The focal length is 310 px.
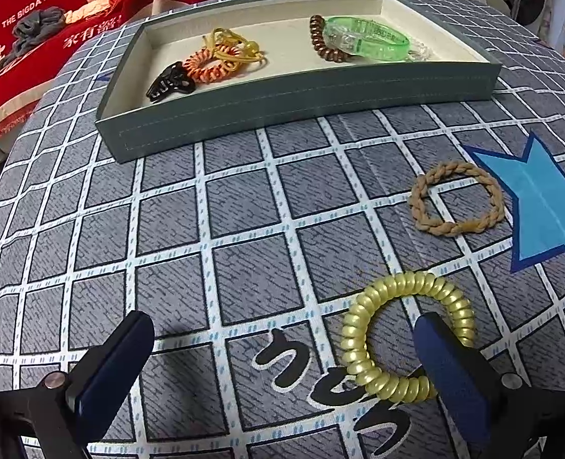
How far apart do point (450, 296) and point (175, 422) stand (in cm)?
12.0

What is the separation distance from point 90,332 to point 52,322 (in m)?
0.027

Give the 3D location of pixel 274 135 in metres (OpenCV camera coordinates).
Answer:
(-0.005, -0.057, 0.184)

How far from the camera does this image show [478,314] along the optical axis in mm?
113

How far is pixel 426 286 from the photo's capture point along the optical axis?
4.67 inches

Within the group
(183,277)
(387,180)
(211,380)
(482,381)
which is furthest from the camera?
(387,180)

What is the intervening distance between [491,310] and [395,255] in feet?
0.171

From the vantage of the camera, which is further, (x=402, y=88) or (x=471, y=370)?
(x=402, y=88)

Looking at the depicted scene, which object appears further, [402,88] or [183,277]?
[402,88]

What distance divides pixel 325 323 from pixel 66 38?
3.957 feet

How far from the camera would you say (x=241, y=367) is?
111 mm

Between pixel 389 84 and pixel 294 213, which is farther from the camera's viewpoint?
pixel 389 84

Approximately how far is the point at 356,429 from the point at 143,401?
0.082 metres

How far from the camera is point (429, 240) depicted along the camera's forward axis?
0.135 metres

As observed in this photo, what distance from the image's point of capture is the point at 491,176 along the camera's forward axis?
0.484 feet

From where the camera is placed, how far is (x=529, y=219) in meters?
0.137

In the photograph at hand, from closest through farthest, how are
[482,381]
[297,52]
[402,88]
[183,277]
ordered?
[482,381], [183,277], [402,88], [297,52]

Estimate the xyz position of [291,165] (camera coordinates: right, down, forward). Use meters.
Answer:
(0.005, -0.034, 0.168)

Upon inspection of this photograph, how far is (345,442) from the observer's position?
92mm

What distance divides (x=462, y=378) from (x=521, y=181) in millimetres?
147

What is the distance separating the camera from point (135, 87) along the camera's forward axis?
0.224 meters

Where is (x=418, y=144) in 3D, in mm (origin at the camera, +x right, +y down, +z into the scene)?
(82, -51, 173)

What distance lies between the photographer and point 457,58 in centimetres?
22.1
